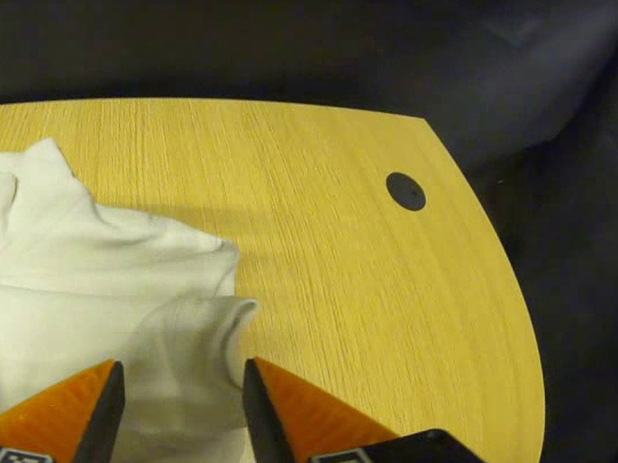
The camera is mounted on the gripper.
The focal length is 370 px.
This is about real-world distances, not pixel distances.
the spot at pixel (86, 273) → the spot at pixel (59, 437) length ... 20 cm
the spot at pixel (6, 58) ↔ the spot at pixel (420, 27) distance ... 52 cm
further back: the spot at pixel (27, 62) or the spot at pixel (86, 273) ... the spot at pixel (27, 62)
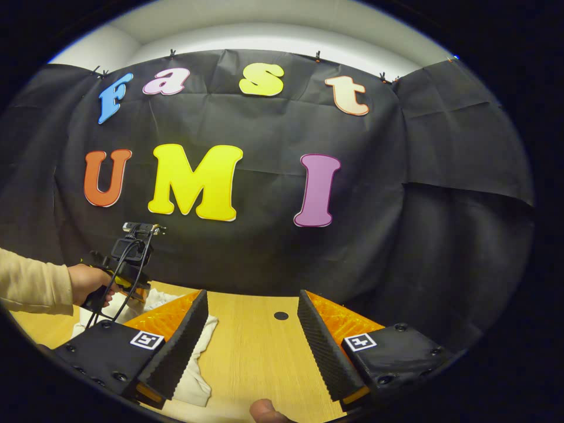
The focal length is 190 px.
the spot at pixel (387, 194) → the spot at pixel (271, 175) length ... 52 cm
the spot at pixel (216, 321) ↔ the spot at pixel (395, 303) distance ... 70 cm
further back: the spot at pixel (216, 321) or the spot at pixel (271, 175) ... the spot at pixel (271, 175)
